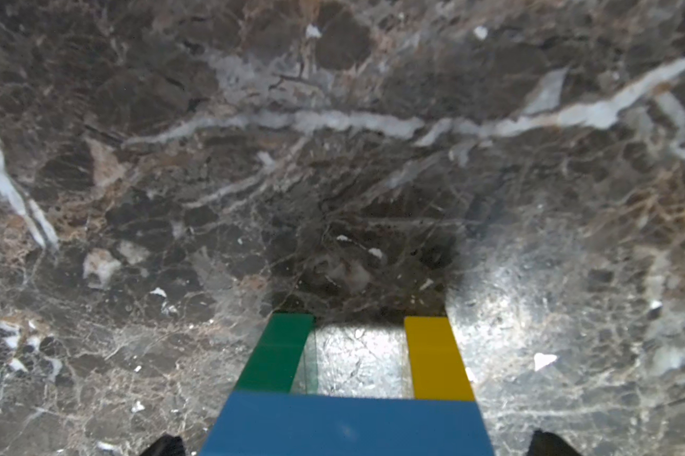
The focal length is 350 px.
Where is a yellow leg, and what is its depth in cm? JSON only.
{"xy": [437, 361], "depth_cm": 10.2}
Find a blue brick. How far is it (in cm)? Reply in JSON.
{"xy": [348, 435], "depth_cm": 7.9}
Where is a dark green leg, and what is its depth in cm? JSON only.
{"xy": [277, 358], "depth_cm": 10.5}
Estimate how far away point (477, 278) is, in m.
0.119
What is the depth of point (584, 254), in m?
0.113
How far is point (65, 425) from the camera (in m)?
0.156
